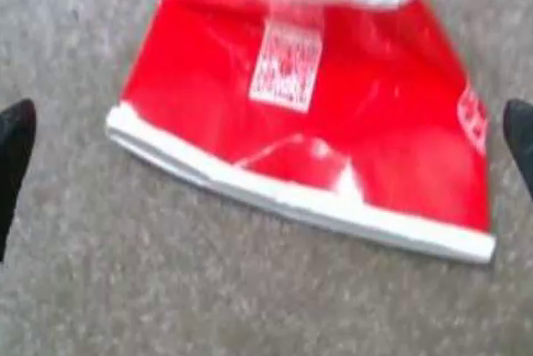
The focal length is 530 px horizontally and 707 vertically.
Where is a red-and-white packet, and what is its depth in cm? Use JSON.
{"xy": [295, 88], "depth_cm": 23.3}
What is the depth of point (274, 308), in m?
0.223
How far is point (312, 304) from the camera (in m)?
0.221
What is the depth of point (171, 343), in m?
0.225
